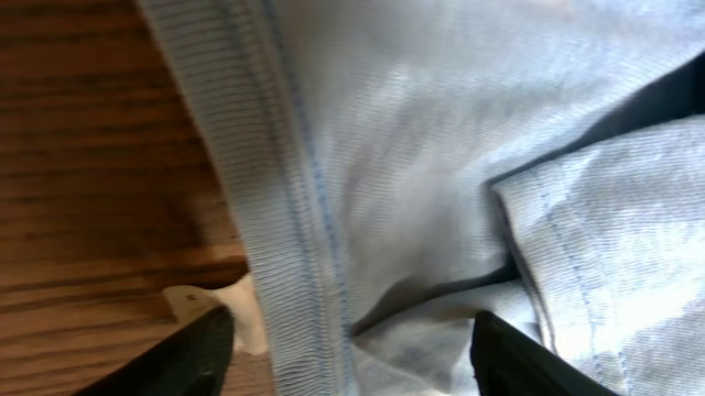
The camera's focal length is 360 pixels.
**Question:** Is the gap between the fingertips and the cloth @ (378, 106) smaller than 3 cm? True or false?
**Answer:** false

